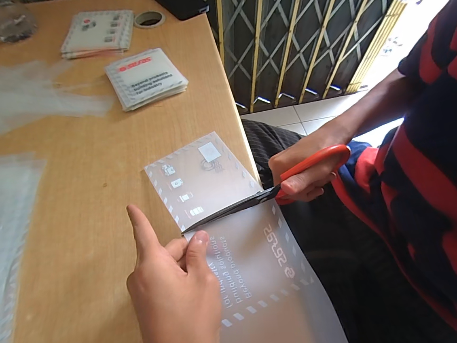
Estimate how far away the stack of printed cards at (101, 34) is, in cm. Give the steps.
Opposite edges: (64, 38), (132, 35)
Real size ≈ 13.2 cm
Apparent size = √((132 - 64)² + (38 - 35)²) = 68 px
Focal length ≈ 230 px
Depth = focal length × real size / apparent size = 230 × 13.2 / 68 = 44.6 cm
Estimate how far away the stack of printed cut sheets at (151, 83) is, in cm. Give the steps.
Opposite edges: (114, 90), (175, 67)
Real size ≈ 10.9 cm
Apparent size = √((175 - 114)² + (90 - 67)²) = 65 px
Depth = focal length × real size / apparent size = 230 × 10.9 / 65 = 38.6 cm
